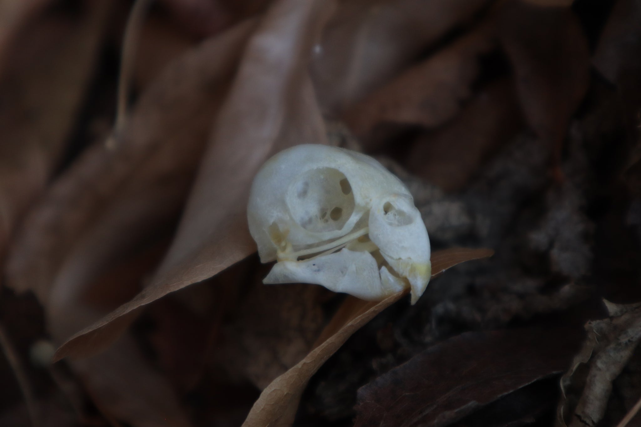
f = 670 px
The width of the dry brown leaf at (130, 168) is twenty-two millimetres.
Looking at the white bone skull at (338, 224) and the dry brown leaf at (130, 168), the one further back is the dry brown leaf.
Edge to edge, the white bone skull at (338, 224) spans twenty-one millimetres.
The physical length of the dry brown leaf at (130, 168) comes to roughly seventy-five millimetres.
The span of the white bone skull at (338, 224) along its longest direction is thirty millimetres.
